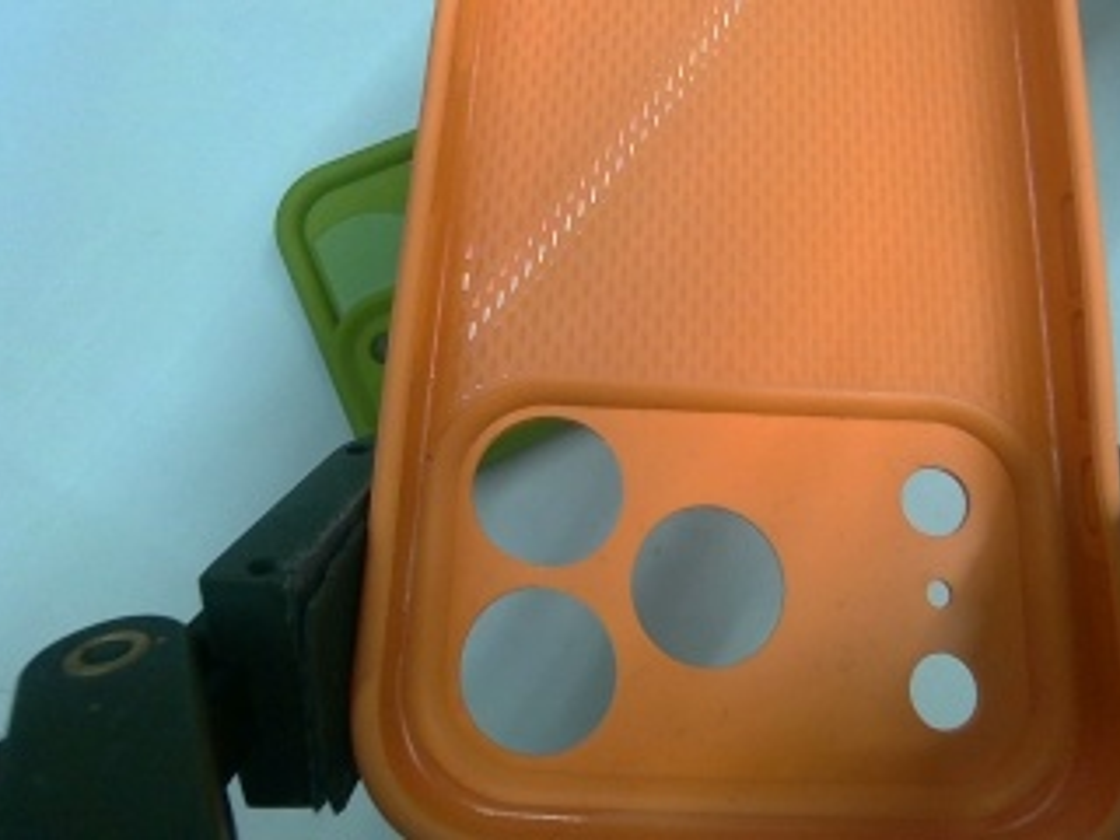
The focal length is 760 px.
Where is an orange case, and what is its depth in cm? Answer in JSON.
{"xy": [754, 264], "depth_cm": 8.3}
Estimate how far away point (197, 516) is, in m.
0.161
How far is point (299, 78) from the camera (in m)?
0.186
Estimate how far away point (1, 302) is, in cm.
17.0
